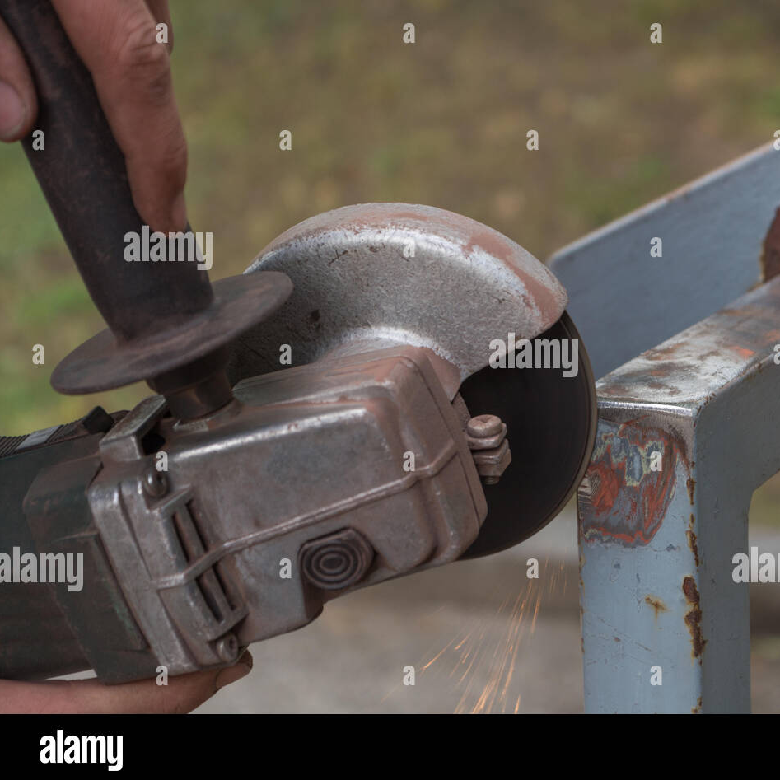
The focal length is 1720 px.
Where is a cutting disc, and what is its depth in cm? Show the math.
Position in the image: (447, 319)
Edge pixels: (296, 226), (588, 455)
Span in the image = √((588 − 296)² + (455 − 226)²) = 371 px
True span ≈ 12.5 cm
Depth = focal length × true span / span in the image = 1720 × 12.5 / 371 = 58.0 cm
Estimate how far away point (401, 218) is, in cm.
57.7
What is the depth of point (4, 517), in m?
0.57
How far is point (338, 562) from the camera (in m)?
0.54
